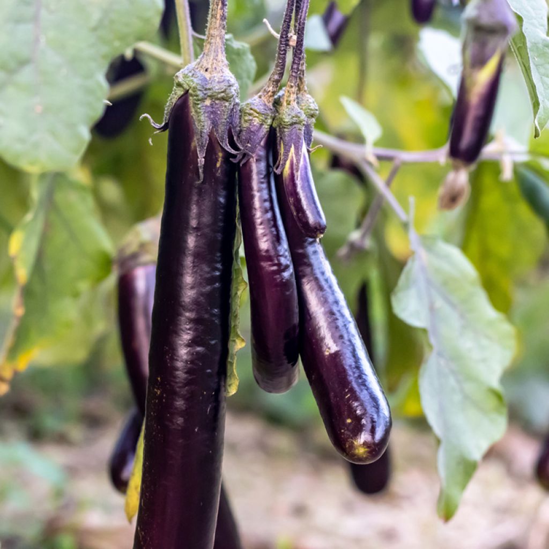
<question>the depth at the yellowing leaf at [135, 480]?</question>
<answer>Roughly 0.557 metres.</answer>
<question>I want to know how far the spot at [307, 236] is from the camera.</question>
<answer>Roughly 0.491 metres.</answer>
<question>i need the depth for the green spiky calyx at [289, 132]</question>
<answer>Roughly 0.492 metres.</answer>
